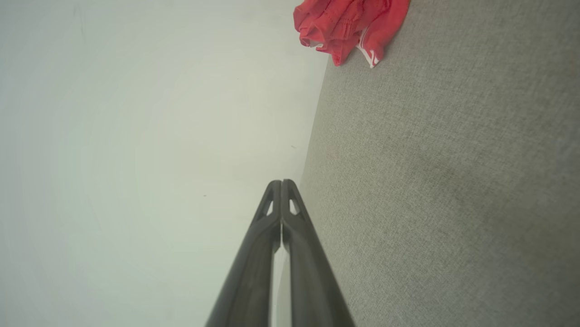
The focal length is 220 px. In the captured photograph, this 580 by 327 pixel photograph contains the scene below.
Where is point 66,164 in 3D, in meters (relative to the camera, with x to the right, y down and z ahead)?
(-0.569, -0.042, 0.542)

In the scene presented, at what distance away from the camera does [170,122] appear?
0.58 meters

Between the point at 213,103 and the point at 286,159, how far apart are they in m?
0.25

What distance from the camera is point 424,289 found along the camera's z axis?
15.4cm

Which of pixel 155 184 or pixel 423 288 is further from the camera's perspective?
pixel 155 184

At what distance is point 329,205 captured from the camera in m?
0.31

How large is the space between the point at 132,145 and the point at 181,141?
0.13 meters

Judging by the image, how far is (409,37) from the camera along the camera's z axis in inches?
7.51

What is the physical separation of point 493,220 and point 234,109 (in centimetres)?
57.0

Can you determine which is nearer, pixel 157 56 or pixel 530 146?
pixel 530 146

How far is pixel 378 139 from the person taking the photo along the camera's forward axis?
220 millimetres

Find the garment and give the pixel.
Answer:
(349, 25)

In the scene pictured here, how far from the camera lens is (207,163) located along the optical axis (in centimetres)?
63.8

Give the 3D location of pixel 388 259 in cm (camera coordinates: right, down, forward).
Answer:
(8.4, 6.7, 19.0)

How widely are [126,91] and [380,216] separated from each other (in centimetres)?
63.8

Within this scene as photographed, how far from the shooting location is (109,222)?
633mm

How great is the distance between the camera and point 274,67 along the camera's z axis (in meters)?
0.55
